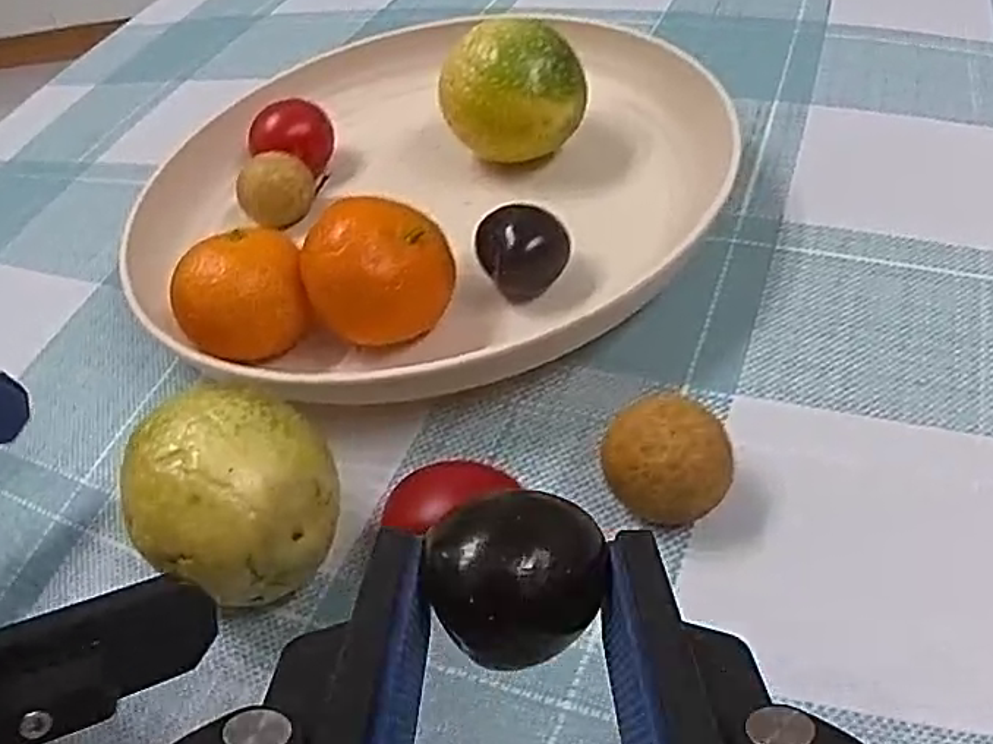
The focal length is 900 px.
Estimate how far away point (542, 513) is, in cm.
11.4
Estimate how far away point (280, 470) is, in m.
0.170
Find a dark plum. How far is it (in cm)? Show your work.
Location: (517, 577)
Endpoints: (447, 632), (587, 513)
Span in the image = √((587 - 447)² + (632 - 513)²) = 184 px
True span ≈ 2.4 cm
Distance from the camera = focal length × true span / span in the image = 900 × 2.4 / 184 = 11.7 cm
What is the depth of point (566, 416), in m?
0.220
